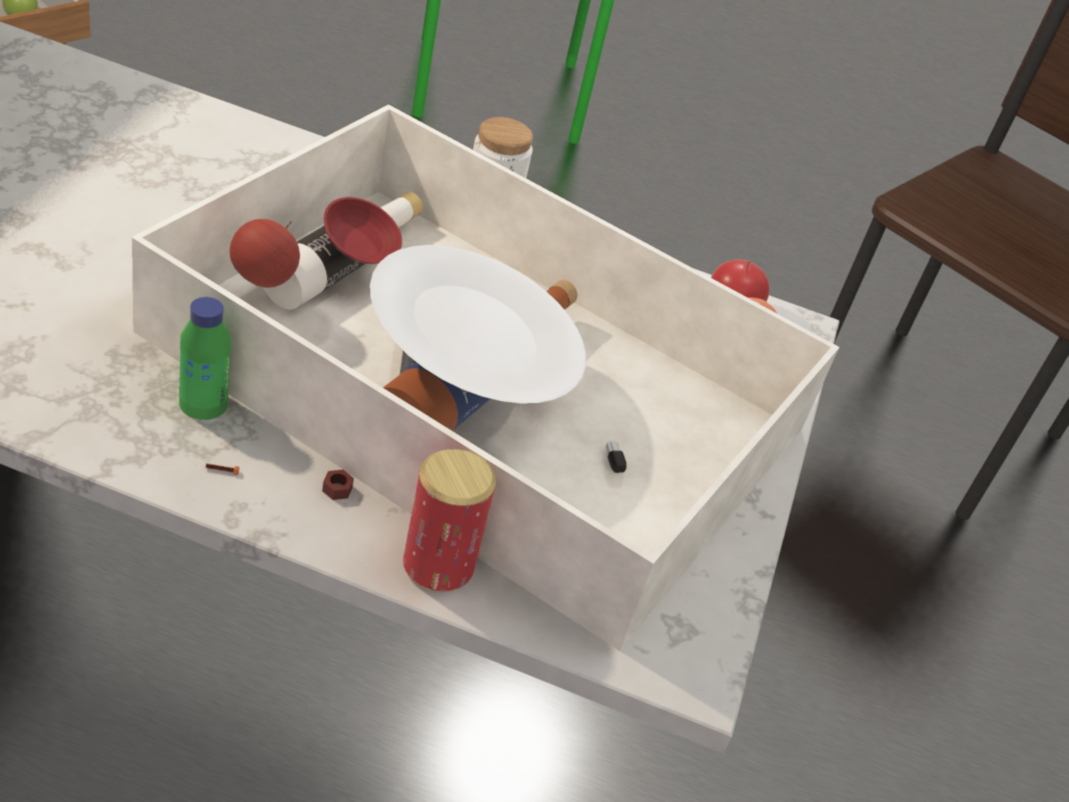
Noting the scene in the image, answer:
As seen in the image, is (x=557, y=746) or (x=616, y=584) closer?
(x=616, y=584)

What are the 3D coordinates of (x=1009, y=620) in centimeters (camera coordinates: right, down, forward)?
(81.7, 37.8, 225.3)

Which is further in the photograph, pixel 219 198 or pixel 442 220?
pixel 442 220

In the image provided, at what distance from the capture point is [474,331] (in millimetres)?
1307

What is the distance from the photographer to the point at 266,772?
1.77 metres

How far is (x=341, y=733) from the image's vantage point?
6.029 ft

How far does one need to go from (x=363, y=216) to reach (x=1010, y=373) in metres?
1.81

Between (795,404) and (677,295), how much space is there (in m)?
0.21

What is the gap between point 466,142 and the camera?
306.2cm

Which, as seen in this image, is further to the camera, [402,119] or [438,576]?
[402,119]

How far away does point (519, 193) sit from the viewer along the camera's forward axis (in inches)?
58.79

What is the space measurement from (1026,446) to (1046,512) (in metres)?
0.18

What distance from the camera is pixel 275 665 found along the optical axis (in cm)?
190.0

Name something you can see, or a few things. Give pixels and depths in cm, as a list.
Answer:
- plate (477,323): 131.9 cm
- bottle (205,361): 122.7 cm

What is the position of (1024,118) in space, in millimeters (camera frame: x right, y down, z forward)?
(920, -529, 2459)

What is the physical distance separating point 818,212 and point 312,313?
1976 millimetres

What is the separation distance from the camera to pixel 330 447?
1259 mm

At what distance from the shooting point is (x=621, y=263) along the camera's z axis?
1.46 metres
